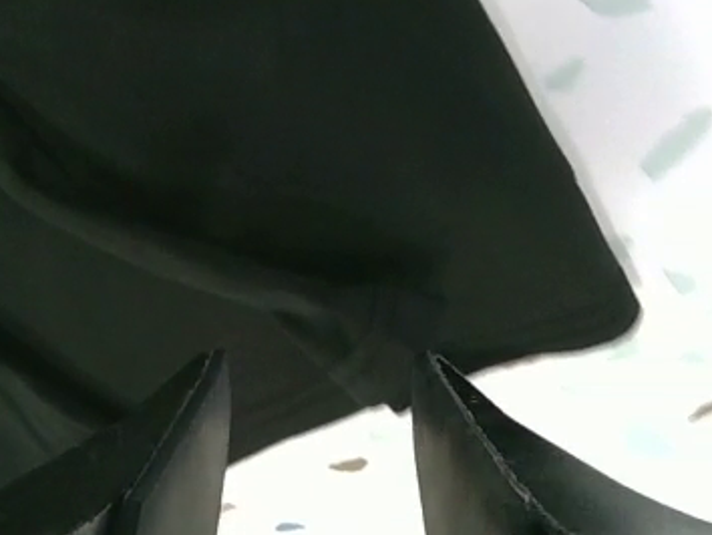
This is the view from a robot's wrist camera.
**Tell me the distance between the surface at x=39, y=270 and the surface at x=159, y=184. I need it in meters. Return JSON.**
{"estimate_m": 0.042}

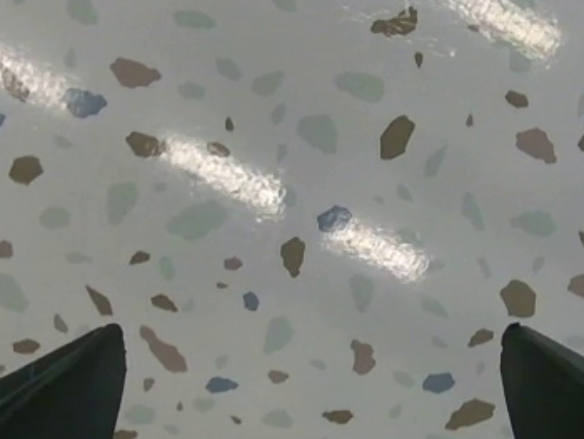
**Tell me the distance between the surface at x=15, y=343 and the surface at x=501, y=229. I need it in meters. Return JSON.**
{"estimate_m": 0.242}

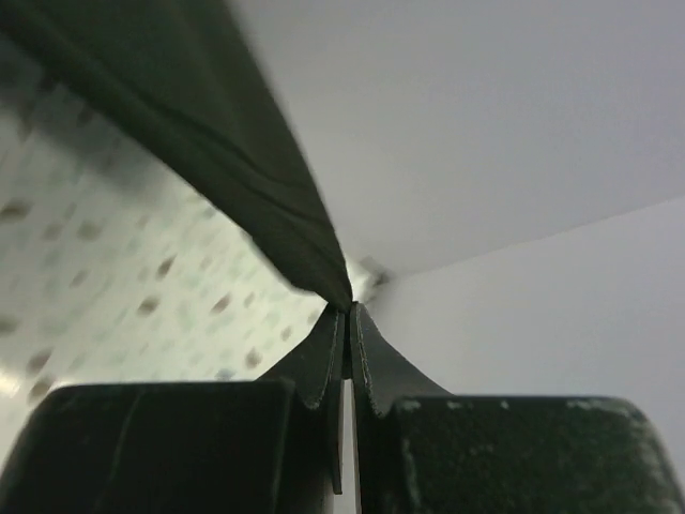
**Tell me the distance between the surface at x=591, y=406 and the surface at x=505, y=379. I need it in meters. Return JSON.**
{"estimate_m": 0.471}

